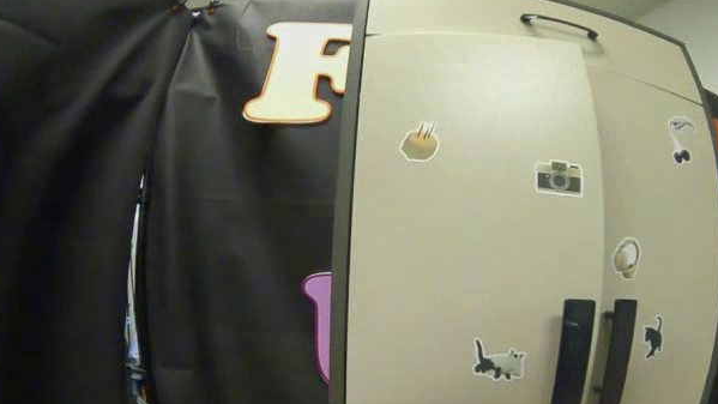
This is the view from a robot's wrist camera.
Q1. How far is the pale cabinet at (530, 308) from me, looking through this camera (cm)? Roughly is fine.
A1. 30 cm.

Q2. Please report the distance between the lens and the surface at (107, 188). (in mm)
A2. 579 mm.

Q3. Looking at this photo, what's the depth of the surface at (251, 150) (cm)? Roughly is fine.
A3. 73 cm.

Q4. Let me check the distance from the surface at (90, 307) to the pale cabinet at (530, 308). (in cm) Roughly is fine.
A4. 66 cm.

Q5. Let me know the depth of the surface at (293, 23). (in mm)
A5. 773 mm.

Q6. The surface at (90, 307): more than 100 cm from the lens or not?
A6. No.

